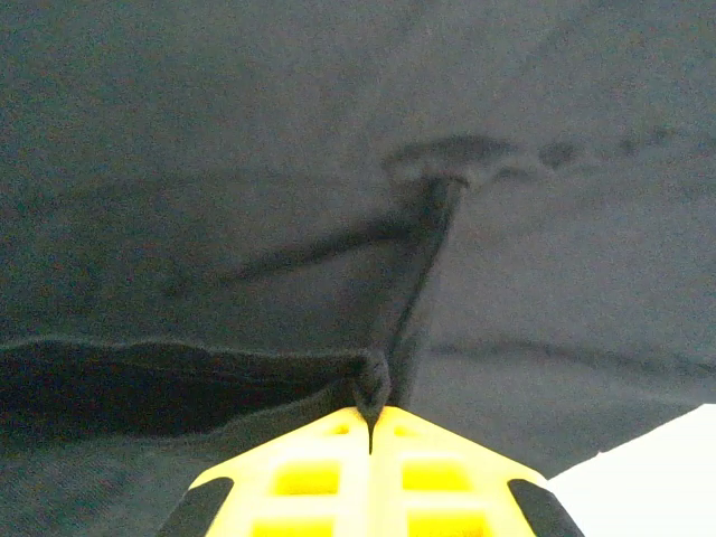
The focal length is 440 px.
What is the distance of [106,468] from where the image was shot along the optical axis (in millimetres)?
139

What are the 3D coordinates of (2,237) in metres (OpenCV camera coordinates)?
(-0.110, -0.010, 0.132)

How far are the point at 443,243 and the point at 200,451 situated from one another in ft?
0.378

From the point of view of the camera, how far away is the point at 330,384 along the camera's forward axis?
0.153 m

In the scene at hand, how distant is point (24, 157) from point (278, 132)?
0.078m

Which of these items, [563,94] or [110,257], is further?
[563,94]

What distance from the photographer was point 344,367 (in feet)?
0.499

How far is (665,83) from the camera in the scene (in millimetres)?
224

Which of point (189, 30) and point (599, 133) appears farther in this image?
point (599, 133)

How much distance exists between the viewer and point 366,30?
0.165 metres

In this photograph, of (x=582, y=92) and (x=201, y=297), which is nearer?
(x=201, y=297)

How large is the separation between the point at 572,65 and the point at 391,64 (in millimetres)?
93

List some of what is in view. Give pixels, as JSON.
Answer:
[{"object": "black fabric", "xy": [380, 380]}]

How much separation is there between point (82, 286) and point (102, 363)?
2.5cm

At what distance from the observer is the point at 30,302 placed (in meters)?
0.133

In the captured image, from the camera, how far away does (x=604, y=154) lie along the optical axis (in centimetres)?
20.5

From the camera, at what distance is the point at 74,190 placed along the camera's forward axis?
13.7 cm

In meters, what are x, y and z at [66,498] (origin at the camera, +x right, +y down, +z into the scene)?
(-0.092, 0.071, 0.135)
